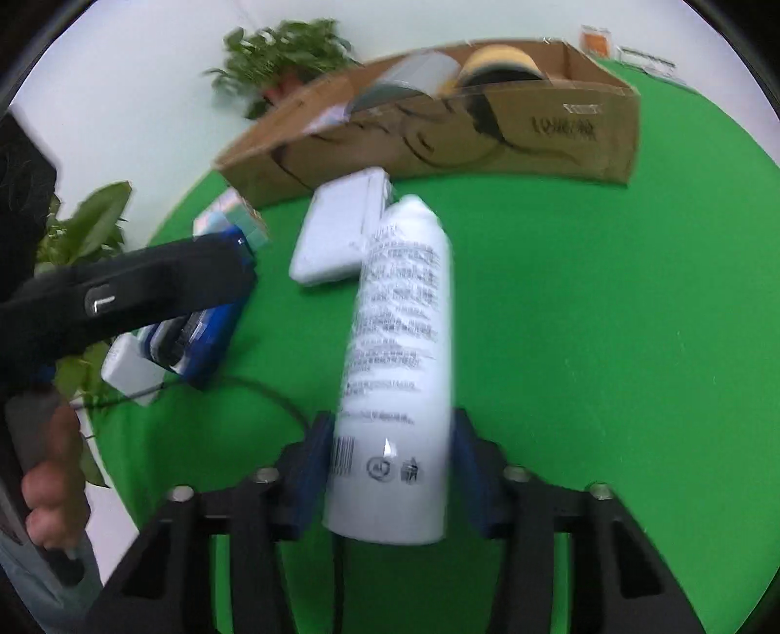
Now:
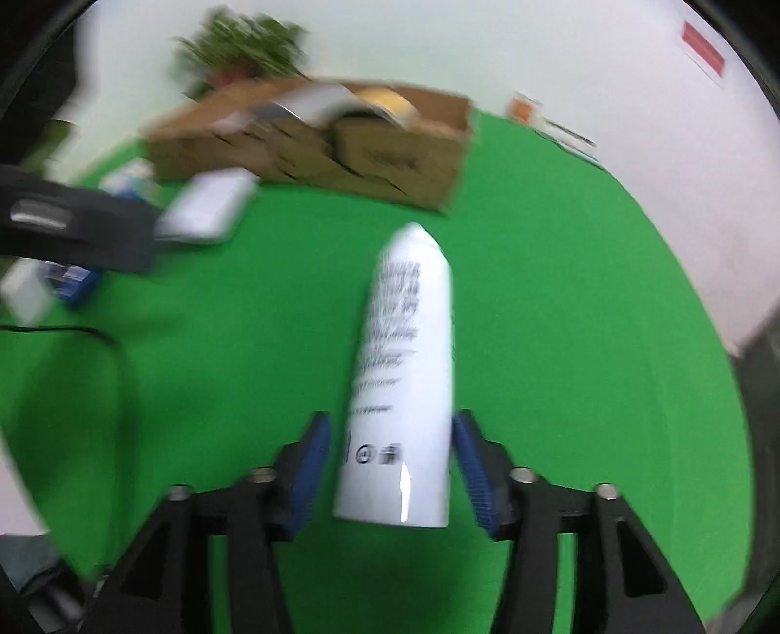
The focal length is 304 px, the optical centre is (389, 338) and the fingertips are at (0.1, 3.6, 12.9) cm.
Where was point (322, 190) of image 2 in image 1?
[491, 176]
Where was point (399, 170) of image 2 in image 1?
[571, 138]
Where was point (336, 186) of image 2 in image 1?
[506, 169]
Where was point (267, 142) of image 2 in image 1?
[393, 130]
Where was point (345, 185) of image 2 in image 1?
[518, 165]
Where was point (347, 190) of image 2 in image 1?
[525, 172]
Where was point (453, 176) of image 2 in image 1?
[634, 138]
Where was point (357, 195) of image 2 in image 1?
[540, 176]
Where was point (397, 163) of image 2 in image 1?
[568, 130]
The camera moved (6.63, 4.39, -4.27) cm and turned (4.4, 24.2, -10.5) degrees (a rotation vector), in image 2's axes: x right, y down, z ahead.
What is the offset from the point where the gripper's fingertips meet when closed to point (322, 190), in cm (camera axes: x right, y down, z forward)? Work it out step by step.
In image 1: (491, 176)
Lens distortion: too large to triangulate
Estimated depth ≈ 24.7 cm
Right of the camera ≈ -6.1 cm
Down from the camera ≈ -13.5 cm
From the fingertips = (right, down, depth) - fingertips = (-6.1, -13.5, 24.7) - (0.1, 3.6, 12.9) = (-6.2, -17.1, 11.8) cm
Between the fingers? no
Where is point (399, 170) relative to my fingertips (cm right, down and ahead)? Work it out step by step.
In image 1: (571, 138)
Lens distortion: too large to triangulate
Estimated depth ≈ 21.5 cm
Right of the camera ≈ 0.8 cm
Down from the camera ≈ -13.4 cm
From the fingertips = (right, down, depth) - fingertips = (0.8, -13.4, 21.5) - (0.1, 3.6, 12.9) = (0.7, -17.0, 8.6) cm
Between the fingers? no
